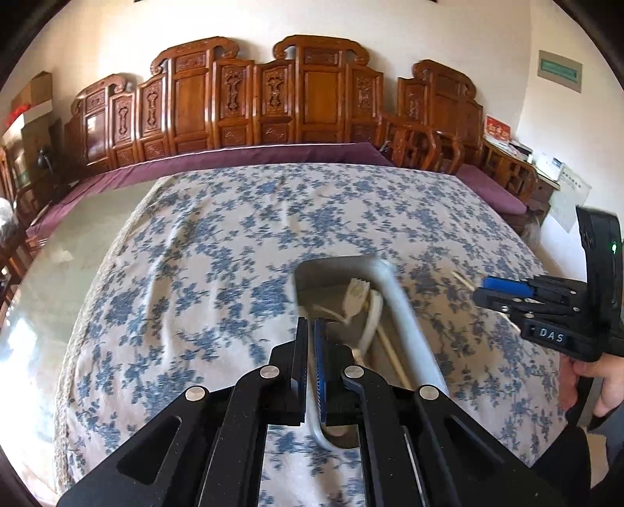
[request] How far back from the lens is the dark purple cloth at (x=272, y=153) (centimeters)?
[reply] 102.2cm.
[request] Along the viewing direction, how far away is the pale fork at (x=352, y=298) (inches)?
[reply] 11.9in.
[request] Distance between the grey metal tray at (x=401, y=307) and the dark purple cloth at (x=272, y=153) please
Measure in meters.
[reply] 0.992m.
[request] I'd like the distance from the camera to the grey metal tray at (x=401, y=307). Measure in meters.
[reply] 0.261m.
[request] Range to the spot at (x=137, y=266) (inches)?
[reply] 13.0in.
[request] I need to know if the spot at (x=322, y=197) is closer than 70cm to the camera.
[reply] Yes.
